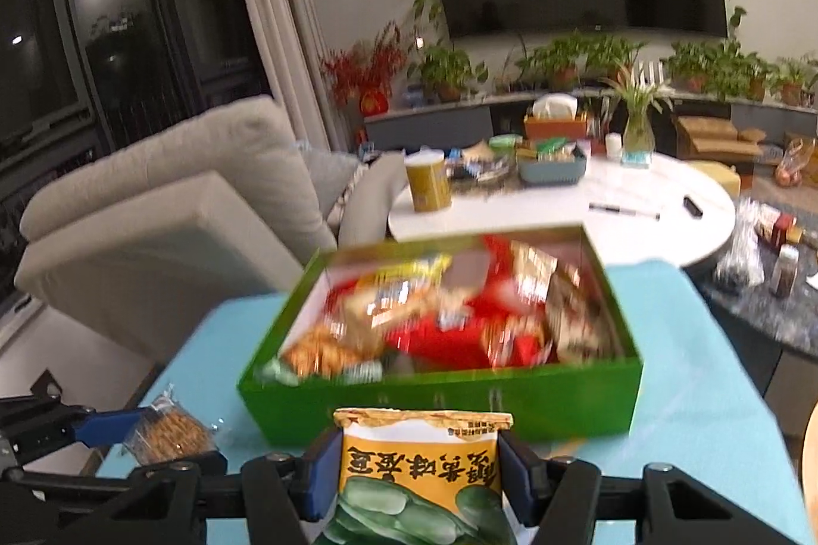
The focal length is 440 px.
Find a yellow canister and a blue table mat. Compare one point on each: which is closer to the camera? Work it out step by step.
Yellow canister: pixel (428, 181), depth: about 86.0 cm
Blue table mat: pixel (706, 406), depth: about 27.7 cm
Compare the depths: 27.7 < 86.0
Closer to the camera: blue table mat
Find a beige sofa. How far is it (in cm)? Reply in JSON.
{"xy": [177, 223], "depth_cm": 44.7}
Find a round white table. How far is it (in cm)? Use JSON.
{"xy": [624, 223], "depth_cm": 72.0}
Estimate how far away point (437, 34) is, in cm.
197.6
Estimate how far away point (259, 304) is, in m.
0.531
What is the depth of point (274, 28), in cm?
174.3
